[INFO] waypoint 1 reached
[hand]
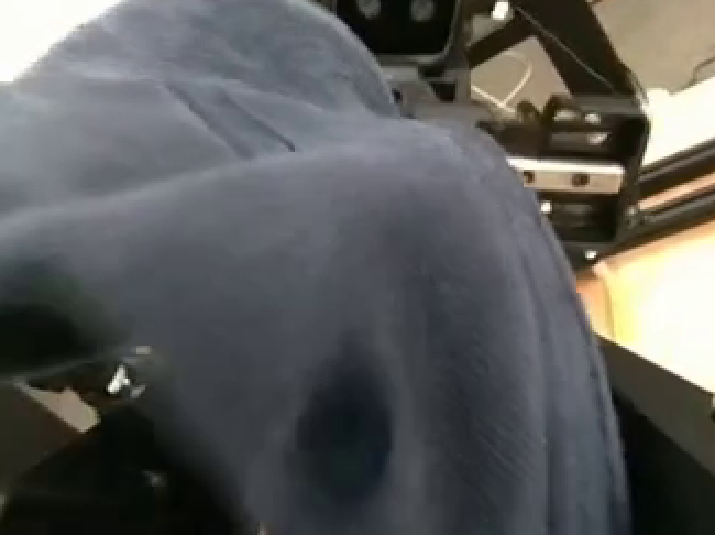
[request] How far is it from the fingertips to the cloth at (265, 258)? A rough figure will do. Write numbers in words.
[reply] Two inches.
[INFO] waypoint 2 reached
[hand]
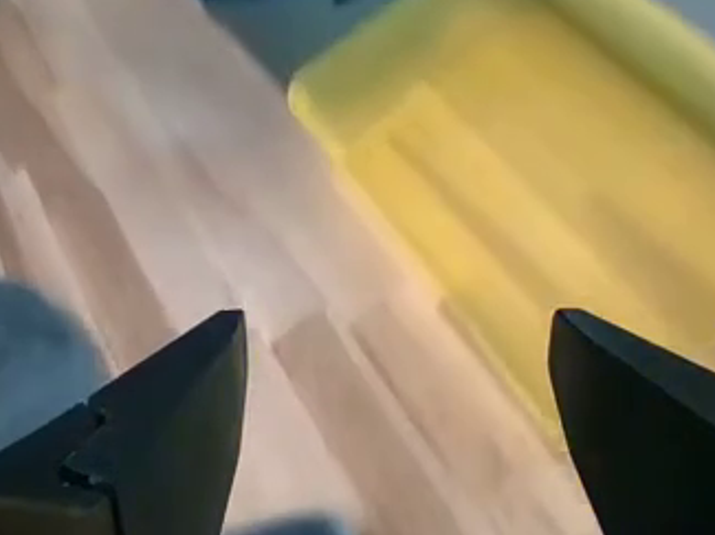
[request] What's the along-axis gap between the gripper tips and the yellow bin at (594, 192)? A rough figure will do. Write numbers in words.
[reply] Twelve inches.
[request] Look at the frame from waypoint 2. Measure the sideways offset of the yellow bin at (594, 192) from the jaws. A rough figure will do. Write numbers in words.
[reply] Five inches to the right.
